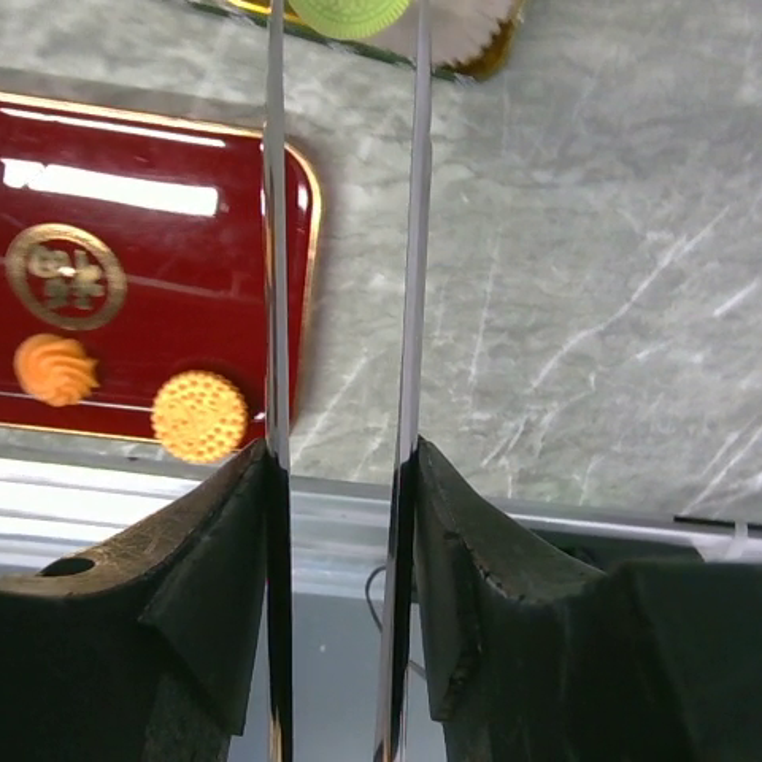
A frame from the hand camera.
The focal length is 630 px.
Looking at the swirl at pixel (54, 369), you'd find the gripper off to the right in this shot.
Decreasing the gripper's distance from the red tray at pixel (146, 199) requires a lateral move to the left.
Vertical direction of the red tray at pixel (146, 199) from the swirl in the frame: up
